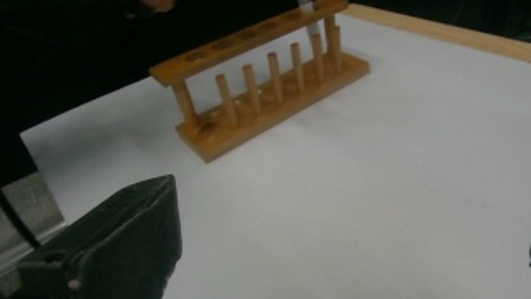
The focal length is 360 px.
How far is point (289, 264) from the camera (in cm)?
26.6
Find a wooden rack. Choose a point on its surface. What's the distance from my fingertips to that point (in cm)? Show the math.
Where the fingertips would meet: pixel (346, 197), depth ≈ 11.2 cm
Wooden rack: pixel (214, 132), depth ≈ 37.9 cm
Forward = object depth - fingertip depth = 37.9 - 11.2 = 26.7 cm
Right of the fingertips ≈ -11.7 cm
Down from the fingertips ≈ -4.9 cm
Distance = √(forward² + right² + down²) = √(26.7² + (-11.7)² + (-4.9)²) = 29.6 cm
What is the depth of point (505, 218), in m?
0.28
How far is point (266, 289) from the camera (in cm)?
25.3
